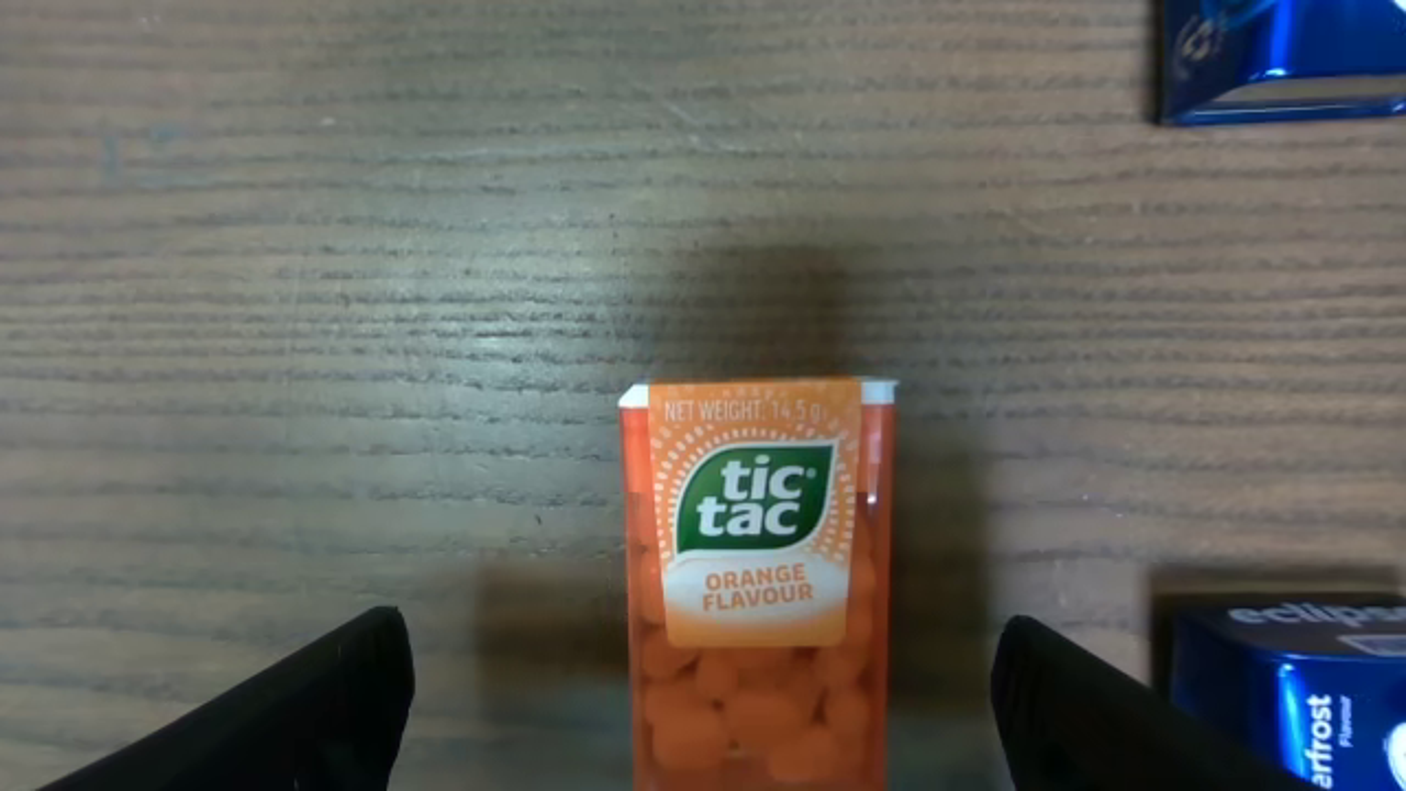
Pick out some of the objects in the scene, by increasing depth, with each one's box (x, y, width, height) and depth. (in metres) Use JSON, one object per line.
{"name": "blue eclipse mint box", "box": [1171, 593, 235, 198], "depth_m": 0.088}
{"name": "blue eclipse mint box", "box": [1162, 0, 244, 125], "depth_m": 0.092}

